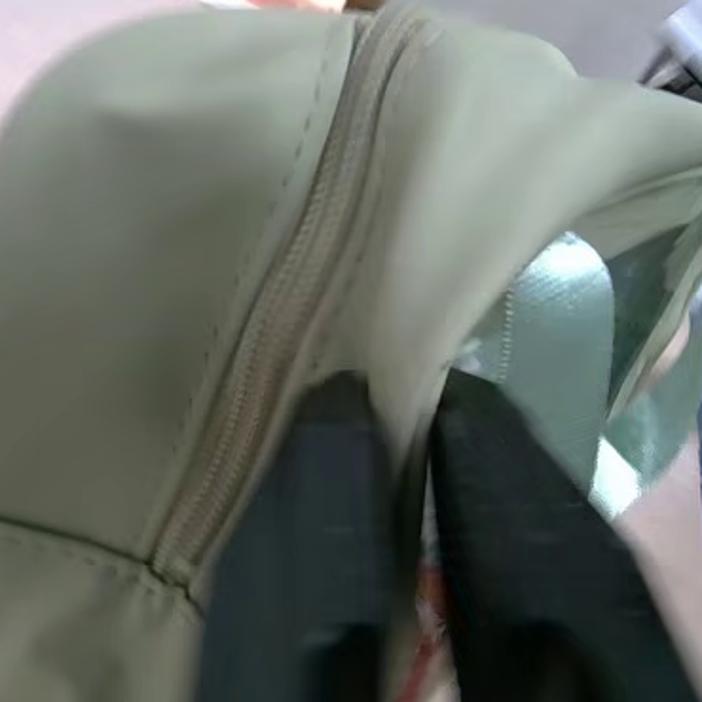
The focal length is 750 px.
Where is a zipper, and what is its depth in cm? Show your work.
Position in the image: (251, 391)
Opposite edges: (184, 581), (406, 10)
Size in pixels = √((406 - 184)² + (581 - 10)²) = 613 px
Real size ≈ 9.4 cm
Depth = focal length × real size / size in pixels = 750 × 9.4 / 613 = 11.5 cm
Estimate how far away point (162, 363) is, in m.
0.108
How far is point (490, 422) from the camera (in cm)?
7.8
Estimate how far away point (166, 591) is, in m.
0.111
